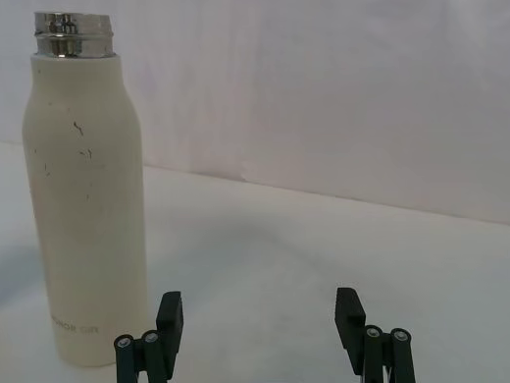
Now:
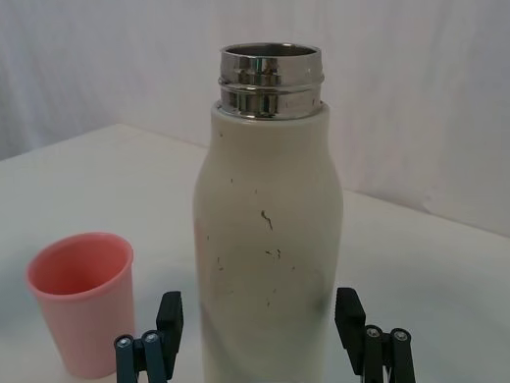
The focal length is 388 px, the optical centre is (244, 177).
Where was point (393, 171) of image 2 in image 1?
[214, 150]
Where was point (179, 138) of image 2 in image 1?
[14, 141]
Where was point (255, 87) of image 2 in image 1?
[62, 35]
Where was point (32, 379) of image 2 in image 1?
out of view
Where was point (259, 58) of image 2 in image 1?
[62, 14]
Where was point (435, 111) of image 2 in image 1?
[239, 97]
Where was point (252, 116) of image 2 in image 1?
[62, 55]
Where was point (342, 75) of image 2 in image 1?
[165, 70]
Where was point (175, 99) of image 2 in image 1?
[5, 100]
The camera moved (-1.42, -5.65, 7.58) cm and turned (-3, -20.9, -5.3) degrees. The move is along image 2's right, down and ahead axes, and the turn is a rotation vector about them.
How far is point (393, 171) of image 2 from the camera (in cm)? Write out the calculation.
In image 1: (214, 150)
Lens distortion: small
Without the rotation = (214, 150) rotated by (3, 20.9, 5.3) degrees = (363, 132)
Disparity in y = 132 - 171 = -39 px
Pixels from centre = 132 - 177 = -45 px
Depth = (focal length · move down - pixels from centre · move ahead) / disparity = (388 · (-5.65) - (-45) · 7.58) / (-39) = (-2192.2 - (-341.1)) / (-39) = -1851.1 / (-39) = 47.5 cm
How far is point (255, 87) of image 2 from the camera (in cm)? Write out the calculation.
In image 1: (62, 35)
Lens distortion: small
Without the rotation = (62, 35) rotated by (3, 20.9, 5.3) degrees = (227, 16)
Disparity in y = 16 - 87 = -71 px
Pixels from centre = 16 - 177 = -161 px
Depth = (focal length · move down - pixels from centre · move ahead) / disparity = (388 · (-5.65) - (-161) · 7.58) / (-71) = (-2192.2 - (-1220.38)) / (-71) = -971.82 / (-71) = 13.7 cm
